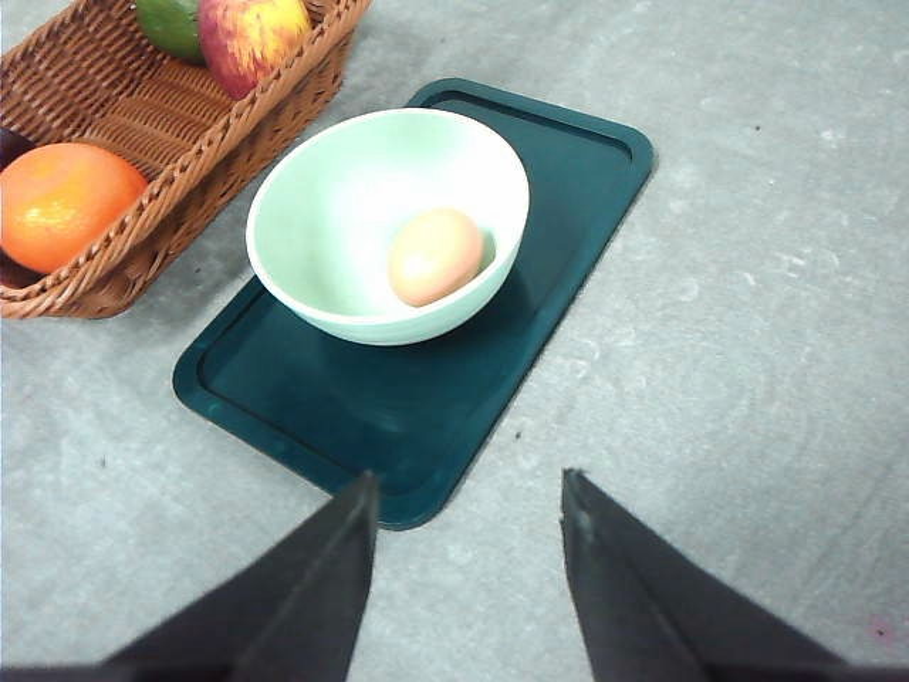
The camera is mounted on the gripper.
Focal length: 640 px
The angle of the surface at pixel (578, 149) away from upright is 89 degrees.
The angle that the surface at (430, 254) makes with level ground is 6 degrees.
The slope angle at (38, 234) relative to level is 46 degrees.
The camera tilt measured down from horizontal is 58 degrees.
